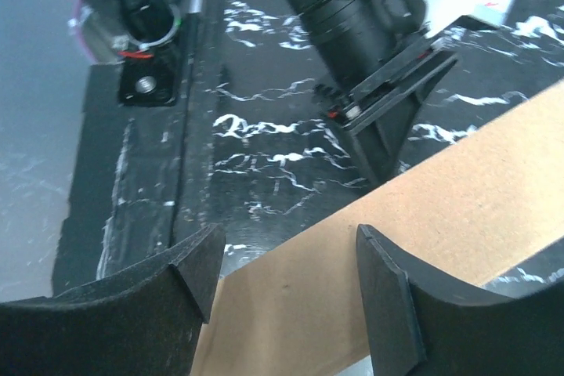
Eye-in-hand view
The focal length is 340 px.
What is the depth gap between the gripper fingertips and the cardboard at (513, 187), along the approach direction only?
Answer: 0.011m
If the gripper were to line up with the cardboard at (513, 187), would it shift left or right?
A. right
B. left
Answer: A
